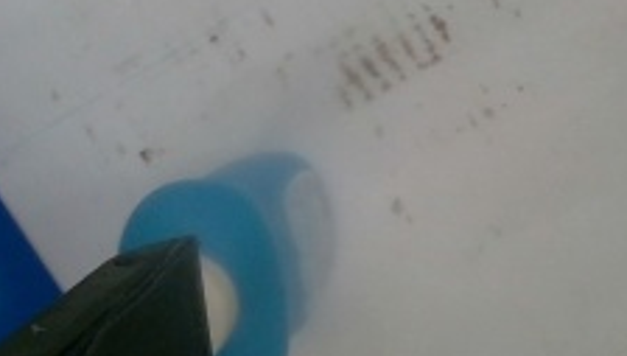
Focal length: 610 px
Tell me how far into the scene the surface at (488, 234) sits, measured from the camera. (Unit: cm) 34.4 centimeters
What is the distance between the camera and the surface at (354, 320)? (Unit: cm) 35.9 centimeters
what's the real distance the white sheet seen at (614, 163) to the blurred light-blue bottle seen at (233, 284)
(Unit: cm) 24.5 centimeters
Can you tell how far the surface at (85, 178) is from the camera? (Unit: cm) 37.2 centimeters
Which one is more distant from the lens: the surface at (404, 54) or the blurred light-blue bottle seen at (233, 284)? The surface at (404, 54)
